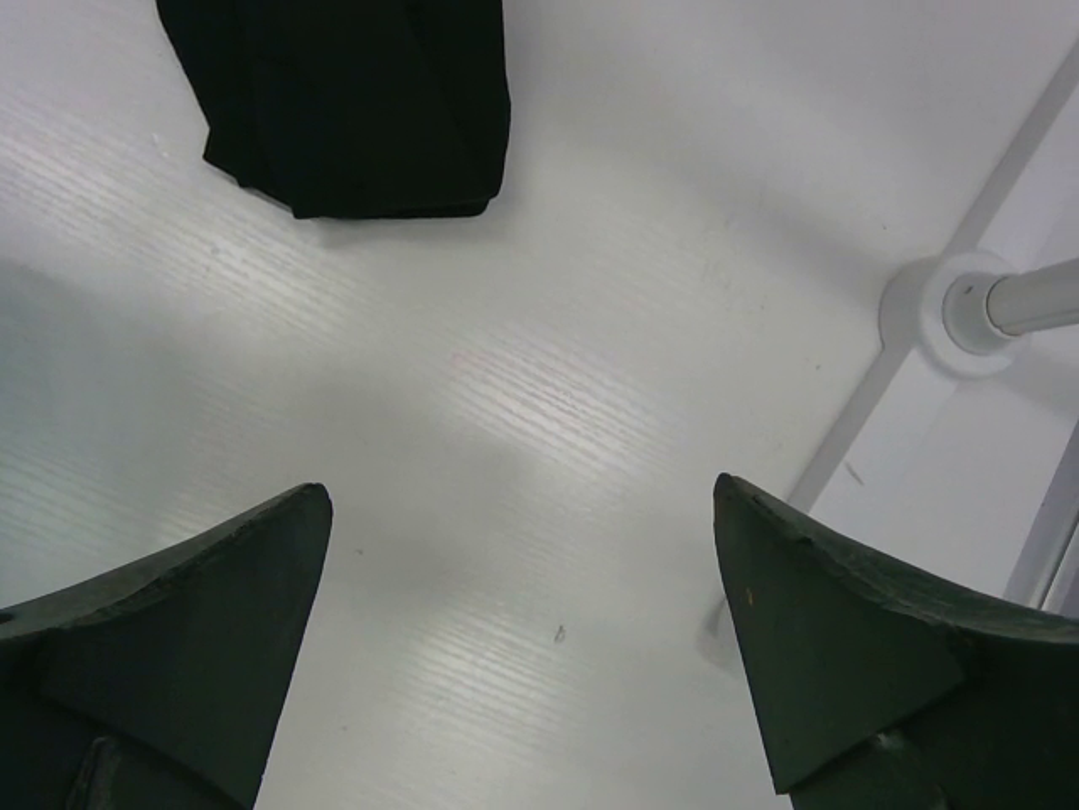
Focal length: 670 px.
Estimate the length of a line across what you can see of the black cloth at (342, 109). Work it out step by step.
Actual size ~ 11.5 cm
Opposite edges: (203, 109), (508, 109)
Apparent size = 508 - 203 = 305 px
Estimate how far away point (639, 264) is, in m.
0.29
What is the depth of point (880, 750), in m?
0.08
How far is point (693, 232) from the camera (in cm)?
29.4
